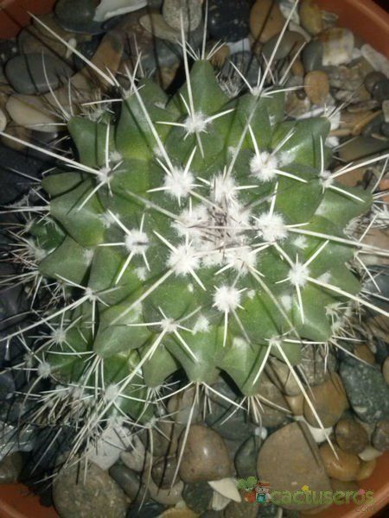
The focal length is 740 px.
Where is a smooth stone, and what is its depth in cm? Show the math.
Position in the image: (292, 462)
Opposite edges: (275, 432), (314, 506)
Apparent size = sqrt((314 - 275)^2 + (506 - 432)^2) = 84 px
Real size ≈ 2.7 cm
Depth = focal length * real size / apparent size = 740 * 2.7 / 84 = 23.8 cm
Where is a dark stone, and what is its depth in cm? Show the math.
Position in the image: (36, 72)
Opposite edges: (6, 73), (72, 72)
Apparent size = sqrt((72 - 6)^2 + (73 - 72)^2) = 66 px
Real size ≈ 2.1 cm
Depth = focal length * real size / apparent size = 740 * 2.1 / 66 = 23.5 cm
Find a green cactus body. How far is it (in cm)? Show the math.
Position in the image: (193, 242)
Opposite edges: (66, 384), (304, 120)
Apparent size = sqrt((304 - 66)^2 + (384 - 120)^2) = 355 px
Real size ≈ 8.6 cm
Depth = focal length * real size / apparent size = 740 * 8.6 / 355 = 17.9 cm
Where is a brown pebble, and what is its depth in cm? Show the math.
Position in the image: (204, 456)
Opposite edges: (194, 425), (212, 479)
Apparent size = sqrt((212 - 194)^2 + (479 - 425)^2) = 57 px
Real size ≈ 1.8 cm
Depth = focal length * real size / apparent size = 740 * 1.8 / 57 = 23.4 cm
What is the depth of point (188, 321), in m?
0.176
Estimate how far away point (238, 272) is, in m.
0.171
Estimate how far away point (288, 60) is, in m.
0.250
